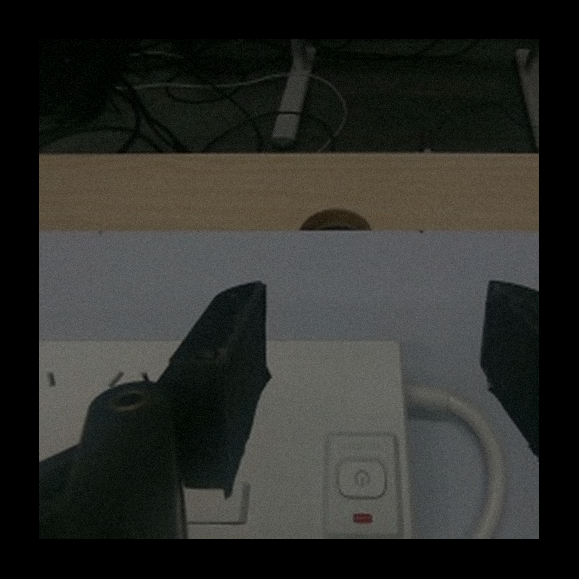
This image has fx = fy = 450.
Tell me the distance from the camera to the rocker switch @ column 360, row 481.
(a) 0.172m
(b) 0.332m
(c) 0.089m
a

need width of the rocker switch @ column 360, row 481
0.018m

